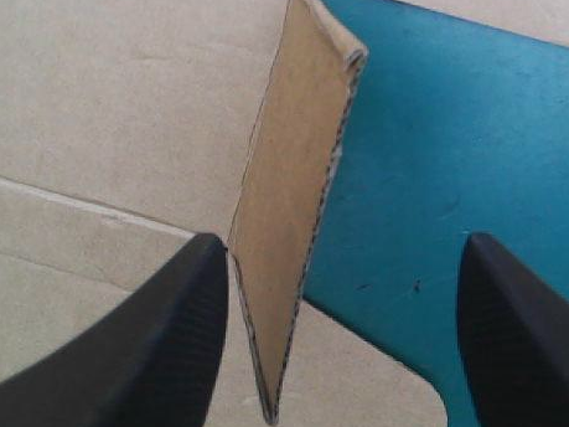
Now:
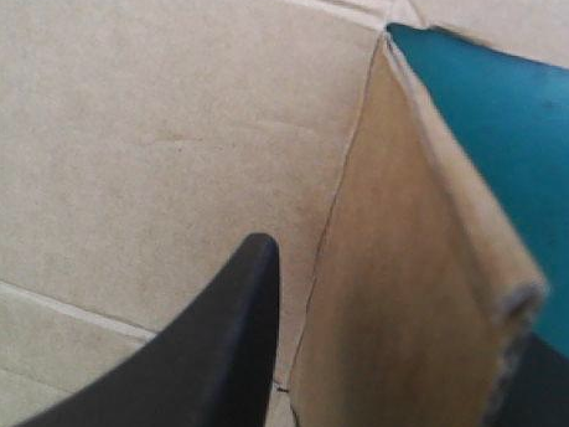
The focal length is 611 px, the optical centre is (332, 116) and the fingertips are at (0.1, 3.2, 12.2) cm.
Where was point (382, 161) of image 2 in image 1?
[294, 55]
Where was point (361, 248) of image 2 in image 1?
[280, 115]
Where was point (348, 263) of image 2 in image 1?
[272, 131]
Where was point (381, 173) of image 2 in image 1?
[293, 62]
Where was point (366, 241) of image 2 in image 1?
[283, 108]
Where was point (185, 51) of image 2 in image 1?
out of view
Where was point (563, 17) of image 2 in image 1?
out of view
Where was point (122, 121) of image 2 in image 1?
[103, 44]
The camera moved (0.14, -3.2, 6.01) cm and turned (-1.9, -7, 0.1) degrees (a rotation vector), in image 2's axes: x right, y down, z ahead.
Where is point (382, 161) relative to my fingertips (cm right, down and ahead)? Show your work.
Match in image 1: (294, 55)
Lens distortion: small
Without the rotation = (294, 55) rotated by (1.9, 7, -0.1) degrees = (369, 34)
Parallax in y = 34 - 161 = -127 px
Pixels from centre = 34 - 116 = -82 px
Depth = (focal length × move down - pixels from centre × move ahead) / parallax = (611 × (-3.2) - (-82) × 6.01) / (-127) = (-1955.2 - (-492.82)) / (-127) = -1462.38 / (-127) = 11.5 cm
Right of the camera = (x - centre x) × depth / focal length = (382 - 332) × 11.5 / 611 = 0.9 cm
Down from the camera = (y - centre y) × depth / focal length = (161 - 116) × 11.5 / 611 = 0.8 cm
Offset = (right, down, depth) - fingertips = (0.9, 0.8, 11.5) - (0.1, 3.2, 12.2) = (0.8, -2.4, -0.7) cm
Between the fingers? no
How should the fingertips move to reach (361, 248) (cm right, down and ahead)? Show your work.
Match in image 1: (280, 115)
Lens distortion: small
Without the rotation = (280, 115) rotated by (1.9, 7, -0.1) degrees = (355, 95)
Parallax in y = 95 - 248 = -153 px
Pixels from centre = 95 - 116 = -21 px
Depth = (focal length × move down - pixels from centre × move ahead) / parallax = (611 × (-3.2) - (-21) × 6.01) / (-153) = (-1955.2 - (-126.21)) / (-153) = -1828.99 / (-153) = 12.0 cm
Right of the camera = (x - centre x) × depth / focal length = (361 - 332) × 12.0 / 611 = 0.6 cm
Down from the camera = (y - centre y) × depth / focal length = (248 - 116) × 12.0 / 611 = 2.6 cm
Offset = (right, down, depth) - fingertips = (0.6, 2.6, 12.0) - (0.1, 3.2, 12.2) = (0.5, -0.6, -0.2) cm
Between the fingers? yes
